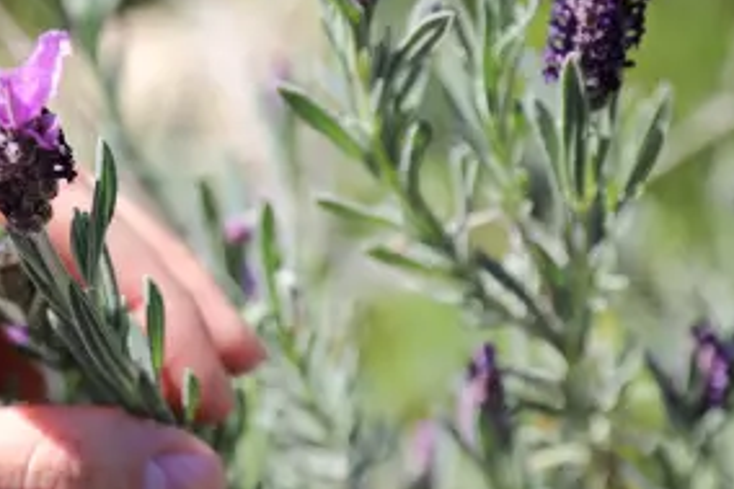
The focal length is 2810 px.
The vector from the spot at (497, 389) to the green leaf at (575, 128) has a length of 7.8 cm.
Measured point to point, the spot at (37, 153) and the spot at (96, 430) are 6.2 cm apart.
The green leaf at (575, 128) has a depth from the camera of 48.2 cm.
